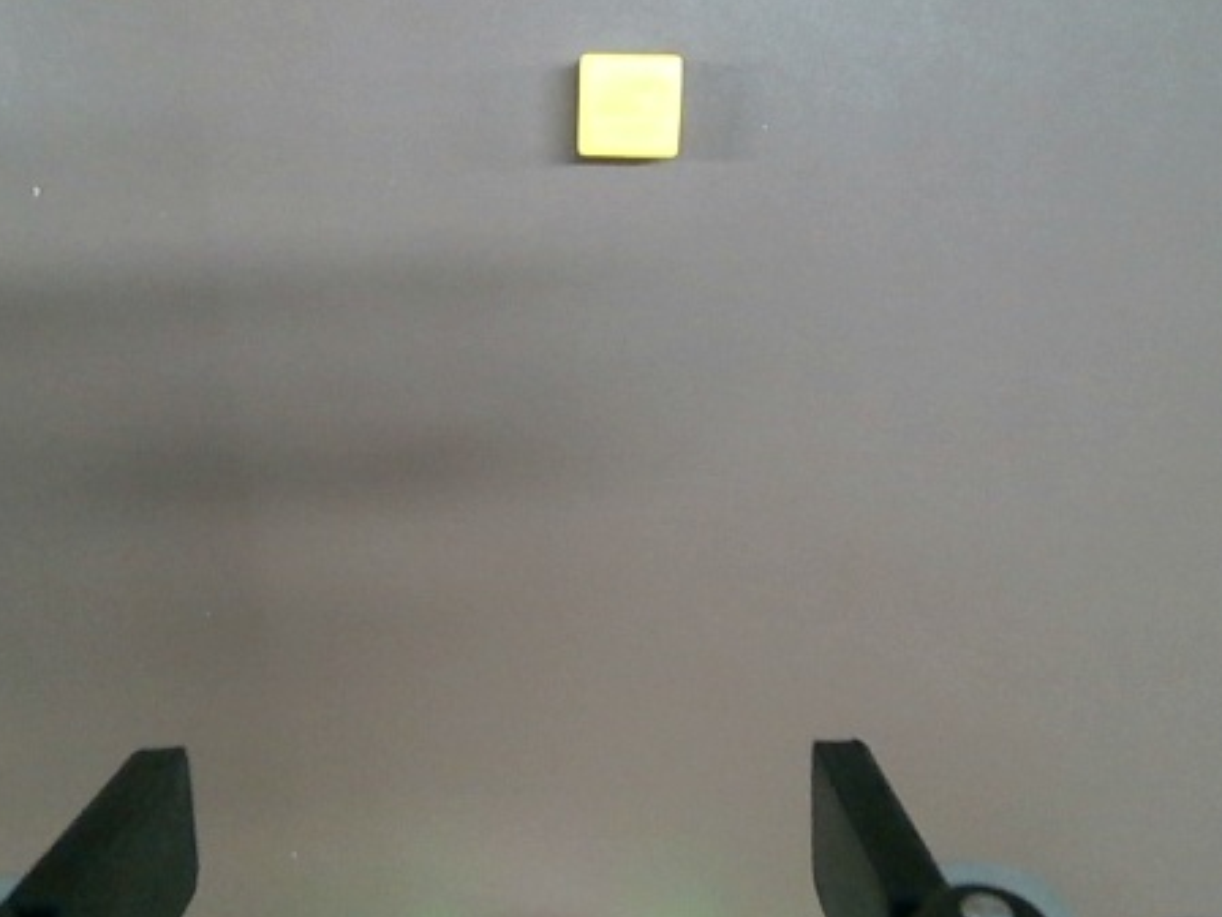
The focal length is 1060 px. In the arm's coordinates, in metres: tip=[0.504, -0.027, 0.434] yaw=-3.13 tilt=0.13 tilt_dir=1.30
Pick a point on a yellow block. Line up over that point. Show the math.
Yellow block: at (630, 93)
Spot straight below the gripper: (573, 298)
Offset right in the image ≈ 0.029 m
Offset up in the image ≈ 0.111 m
Image right, in the arm's axes = (cos(yaw), sin(yaw)) = (cos(-3.13), sin(-3.13)) = (-1.000, -0.012)
Image up, in the arm's axes = (-sin(yaw), cos(yaw)) = (0.012, -1.000)
Move = offset right × image right + offset up × image up = 0.029 × (-1.000, -0.012) + 0.111 × (0.012, -1.000) = (-0.028, -0.111) m
Target = tip + move = (0.504, -0.027) + (-0.028, -0.111) = (0.476, -0.138) m
Distance to move = √((-0.028)² + (-0.111)²) = 0.114 m
Already lined up (within 0.02 m)? 0.114 ≥ 0.02, so no
